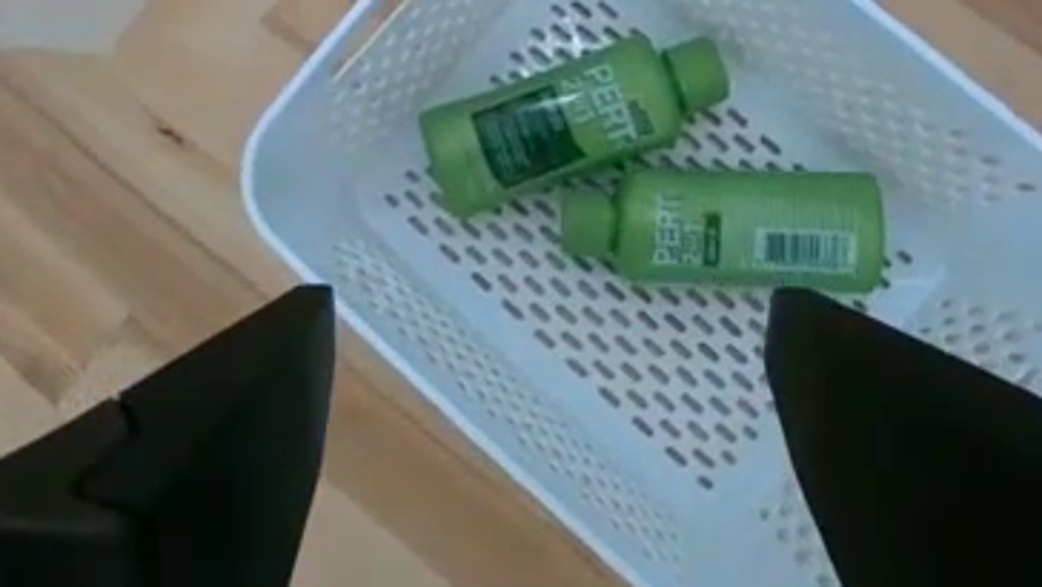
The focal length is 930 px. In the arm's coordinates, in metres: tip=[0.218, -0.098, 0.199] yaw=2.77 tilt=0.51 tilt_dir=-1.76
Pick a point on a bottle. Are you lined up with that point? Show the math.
Bottle: pixel (599, 107)
Spot straight below the gripper: (556, 304)
Offset right in the picture ≈ 0.015 m
Offset up in the picture ≈ 0.062 m
Picture right, in the arm's axes = (cos(yaw), sin(yaw)) = (cos(2.77), sin(2.77)) = (-0.932, 0.363)
Picture up, in the arm's axes = (-sin(yaw), cos(yaw)) = (-0.363, -0.932)
Move = offset right * picture right + offset up * picture up = 0.015 * (-0.932, 0.363) + 0.062 * (-0.363, -0.932) = (-0.036, -0.052) m
New position = tip + move = (0.218, -0.098) + (-0.036, -0.052) = (0.182, -0.150) m
Length of the move = sqrt((-0.036)^2 + (-0.052)^2) = 0.063 m
Lined up (within 0.02 m)? 0.063 >= 0.02, so no
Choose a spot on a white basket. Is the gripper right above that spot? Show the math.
White basket: pixel (593, 373)
Spot straight below the gripper: (556, 304)
Offset right in the picture ≈ 0.012 m
Offset up in the picture ≈ -0.023 m
Picture right, in the arm's axes = (cos(yaw), sin(yaw)) = (cos(2.77), sin(2.77)) = (-0.932, 0.363)
Picture up, in the arm's axes = (-sin(yaw), cos(yaw)) = (-0.363, -0.932)
Move = offset right * picture right + offset up * picture up = 0.012 * (-0.932, 0.363) + (-0.023) * (-0.363, -0.932) = (-0.003, 0.026) m
New position = tip + move = (0.218, -0.098) + (-0.003, 0.026) = (0.215, -0.072) m
Length of the move = sqrt((-0.003)^2 + 0.026^2) = 0.026 m
Lined up (within 0.02 m)? 0.026 >= 0.02, so no
